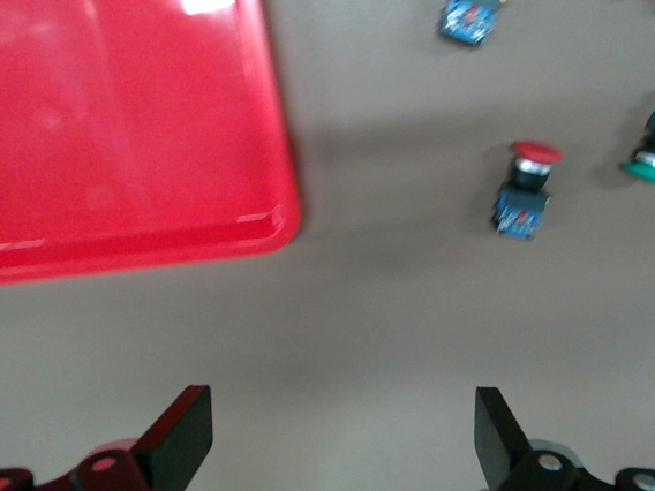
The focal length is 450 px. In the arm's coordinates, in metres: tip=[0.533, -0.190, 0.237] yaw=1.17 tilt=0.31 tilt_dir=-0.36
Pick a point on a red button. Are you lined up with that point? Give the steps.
Red button: at (542, 153)
Going straight down, the gripper lands at: (356, 189)
Error right in the image ~ 0.152 m
Error up in the image ~ 0.034 m
Image right, in the arm's axes = (cos(yaw), sin(yaw)) = (cos(1.17), sin(1.17)) = (0.390, 0.921)
Image up, in the arm's axes = (-sin(yaw), cos(yaw)) = (-0.921, 0.390)
Move = error right * image right + error up * image up = 0.152 * (0.390, 0.921) + 0.034 * (-0.921, 0.390) = (0.028, 0.153) m
Goal = tip + move = (0.533, -0.190) + (0.028, 0.153) = (0.561, -0.037) m
Distance to move = sqrt(0.028**2 + 0.153**2) = 0.156 m
Lined up (within 0.02 m)? 0.156 >= 0.02, so no
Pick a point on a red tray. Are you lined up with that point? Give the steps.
Red tray: at (144, 152)
Going straight down, the gripper lands at: (356, 189)
Error right in the image ~ -0.176 m
Error up in the image ~ 0.037 m
Image right, in the arm's axes = (cos(yaw), sin(yaw)) = (cos(1.17), sin(1.17)) = (0.390, 0.921)
Image up, in the arm's axes = (-sin(yaw), cos(yaw)) = (-0.921, 0.390)
Move = error right * image right + error up * image up = -0.176 * (0.390, 0.921) + 0.037 * (-0.921, 0.390) = (-0.103, -0.148) m
Goal = tip + move = (0.533, -0.190) + (-0.103, -0.148) = (0.430, -0.338) m
Distance to move = sqrt((-0.103)**2 + (-0.148)**2) = 0.180 m
Lined up (within 0.02 m)? 0.180 >= 0.02, so no
